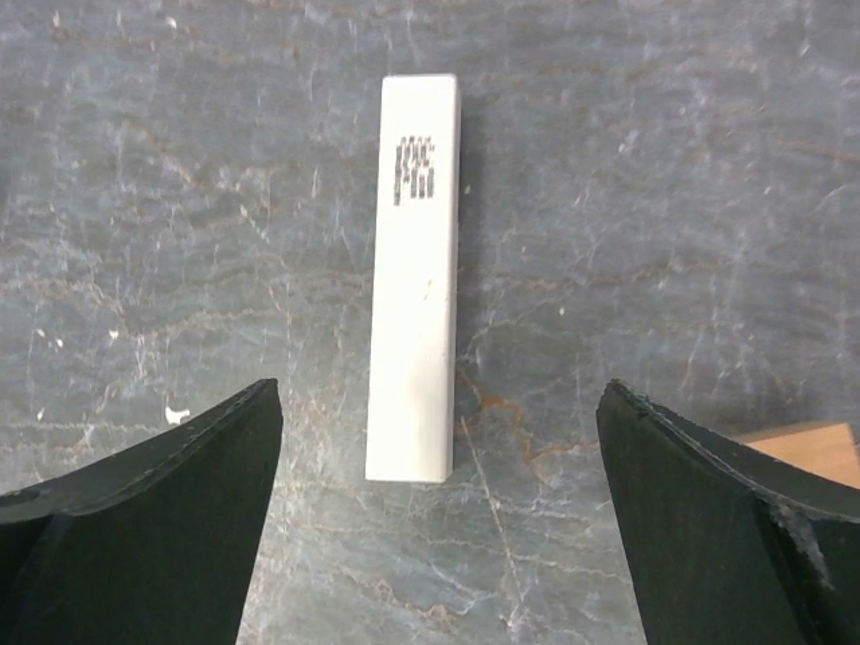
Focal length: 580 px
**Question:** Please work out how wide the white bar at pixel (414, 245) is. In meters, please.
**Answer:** I'd estimate 0.030 m.

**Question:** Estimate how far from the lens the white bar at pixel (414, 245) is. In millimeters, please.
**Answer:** Looks like 213 mm.

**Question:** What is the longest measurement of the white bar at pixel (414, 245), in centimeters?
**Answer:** Estimated 15.0 cm.

